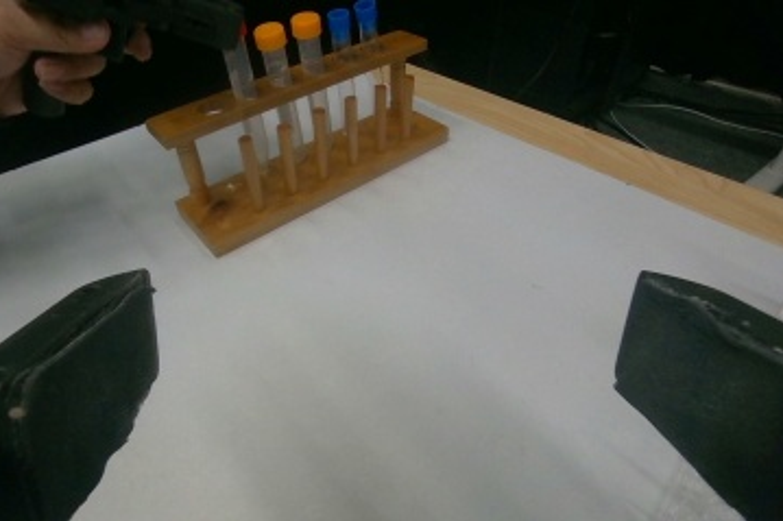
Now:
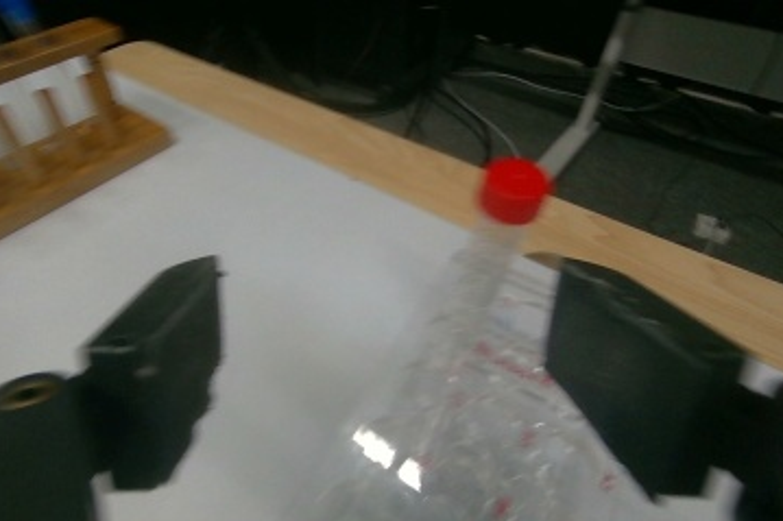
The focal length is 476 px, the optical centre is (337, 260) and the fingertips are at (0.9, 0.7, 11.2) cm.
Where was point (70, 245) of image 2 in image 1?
[383, 214]
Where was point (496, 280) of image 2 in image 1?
out of view
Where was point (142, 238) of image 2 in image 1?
[442, 215]
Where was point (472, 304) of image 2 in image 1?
out of view
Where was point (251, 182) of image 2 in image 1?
[528, 178]
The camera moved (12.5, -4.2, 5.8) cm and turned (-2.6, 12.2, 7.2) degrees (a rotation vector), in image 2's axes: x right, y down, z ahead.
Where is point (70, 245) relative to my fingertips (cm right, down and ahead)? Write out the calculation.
Same point in image 1: (383, 214)
Lens distortion: small
Without the rotation = (383, 214) rotated by (2.6, -12.2, -7.2) degrees = (274, 193)
Parallax in x = 274 - 70 = 204 px
Pixels from centre = 274 - 337 = -63 px
Depth = (focal length · move right - pixels from centre · move ahead) / parallax = (476 · 12.5 - (-63) · 5.8) / 204 = (5950 - (-365.4)) / 204 = 6315.4 / 204 = 31.0 cm
Right of the camera = (x - centre x) · depth / focal length = (70 - 337) · 31.0 / 476 = -17.4 cm
Down from the camera = (y - centre y) · depth / focal length = (245 - 260) · 31.0 / 476 = -1.0 cm
From the fingertips = (right, down, depth) - fingertips = (-17.4, -1.0, 31.0) - (0.9, 0.7, 11.2) = (-18.3, -1.7, 19.8) cm
Would the fingertips close on that exact spot? no
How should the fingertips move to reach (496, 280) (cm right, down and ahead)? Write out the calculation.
Same point in image 1: out of view, so can't triangulate
Depth by eye ≈ 16.9 cm
Right of the camera = (x - centre x) · depth / focal length = (496 - 337) · 16.9 / 476 = 5.6 cm
Down from the camera = (y - centre y) · depth / focal length = (280 - 260) · 16.9 / 476 = 0.7 cm
From the fingertips = (right, down, depth) - fingertips = (5.6, 0.7, 16.9) - (0.9, 0.7, 11.2) = (4.7, 0.0, 5.7) cm
Would the fingertips close on that exact spot? no
